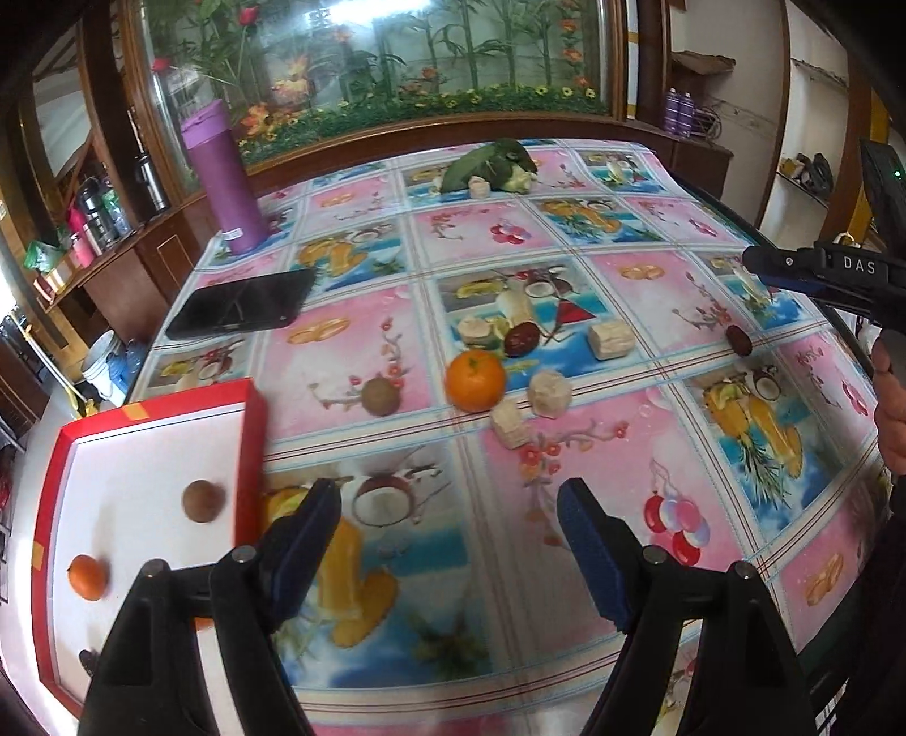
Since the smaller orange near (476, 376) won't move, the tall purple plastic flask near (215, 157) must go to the right in the image to meet it.
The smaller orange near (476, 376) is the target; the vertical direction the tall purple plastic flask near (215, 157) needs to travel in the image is down.
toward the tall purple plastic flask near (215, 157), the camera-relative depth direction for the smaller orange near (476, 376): farther
